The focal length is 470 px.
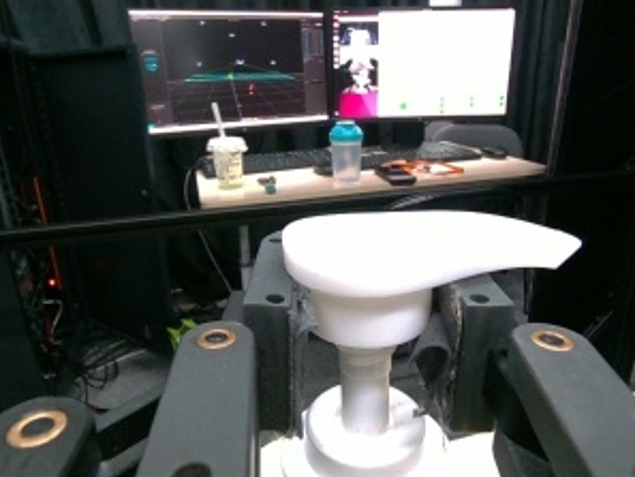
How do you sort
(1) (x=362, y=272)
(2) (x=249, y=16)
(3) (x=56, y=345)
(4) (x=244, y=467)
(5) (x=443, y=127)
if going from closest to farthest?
(4) (x=244, y=467)
(1) (x=362, y=272)
(2) (x=249, y=16)
(3) (x=56, y=345)
(5) (x=443, y=127)

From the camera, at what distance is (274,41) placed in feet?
4.734

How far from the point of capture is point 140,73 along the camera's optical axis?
129.7 centimetres

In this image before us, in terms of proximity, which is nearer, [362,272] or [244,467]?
[244,467]

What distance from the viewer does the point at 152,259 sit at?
1512 mm

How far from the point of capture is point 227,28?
1387mm

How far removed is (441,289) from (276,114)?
58.17 inches

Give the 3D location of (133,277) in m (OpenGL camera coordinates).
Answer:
(-0.645, -0.135, -1.622)

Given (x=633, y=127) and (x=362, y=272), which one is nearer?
(x=362, y=272)

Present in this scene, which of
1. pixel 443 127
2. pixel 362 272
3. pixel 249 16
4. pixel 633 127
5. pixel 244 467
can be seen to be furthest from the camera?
pixel 443 127

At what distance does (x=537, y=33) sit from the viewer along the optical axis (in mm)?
2134

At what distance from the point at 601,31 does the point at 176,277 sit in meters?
1.722

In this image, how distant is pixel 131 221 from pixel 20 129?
3.015ft

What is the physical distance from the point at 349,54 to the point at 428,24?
26.5 centimetres

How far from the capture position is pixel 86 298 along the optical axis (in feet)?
6.218

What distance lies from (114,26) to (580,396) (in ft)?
6.633

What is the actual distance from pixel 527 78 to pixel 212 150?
1.676 meters

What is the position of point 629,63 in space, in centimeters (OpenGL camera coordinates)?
(78.7, 44.2, -116.8)

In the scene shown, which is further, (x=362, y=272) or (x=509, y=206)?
(x=509, y=206)

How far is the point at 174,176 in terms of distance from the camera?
179.5cm

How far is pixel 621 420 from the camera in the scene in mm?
55

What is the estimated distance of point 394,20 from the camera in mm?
1463

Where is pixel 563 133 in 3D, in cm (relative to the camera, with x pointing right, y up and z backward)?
(62.3, 26.6, -117.5)
